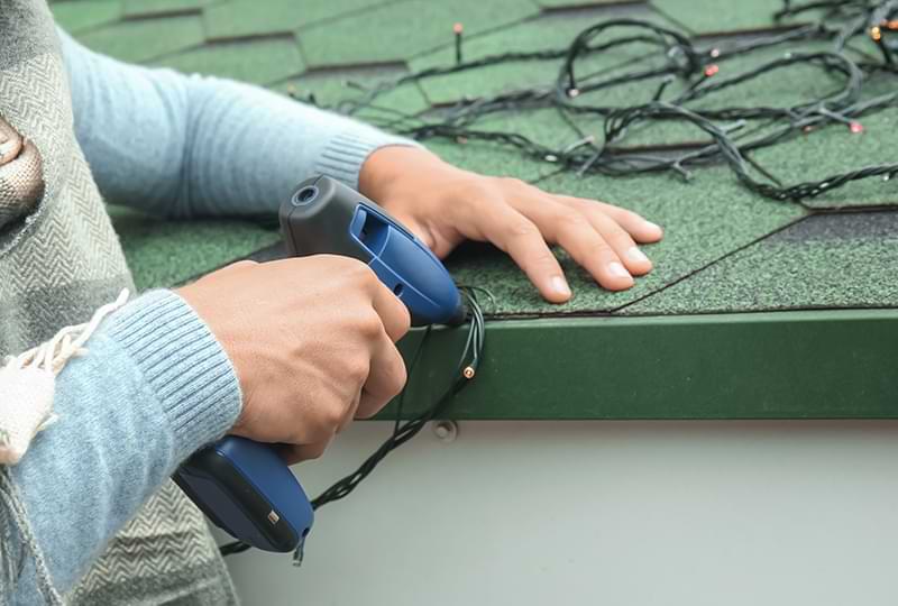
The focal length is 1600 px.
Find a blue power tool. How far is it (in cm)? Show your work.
Pixel: (255, 466)
Endpoints: (231, 533), (383, 210)
Size in pixels = sqrt((383 - 231)^2 + (533 - 210)^2) = 357 px
True size ≈ 19.8 cm
Distance from the camera = focal length * true size / size in pixels = 1600 * 19.8 / 357 = 88.7 cm
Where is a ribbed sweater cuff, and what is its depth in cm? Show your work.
Pixel: (180, 367)
Endpoints: (139, 297), (218, 437)
Size in pixels = sqrt((218 - 139)^2 + (437 - 297)^2) = 161 px
True size ≈ 8.1 cm
Distance from the camera = focal length * true size / size in pixels = 1600 * 8.1 / 161 = 80.5 cm
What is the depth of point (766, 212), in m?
1.031
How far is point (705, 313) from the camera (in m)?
0.925
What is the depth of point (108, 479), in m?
0.792
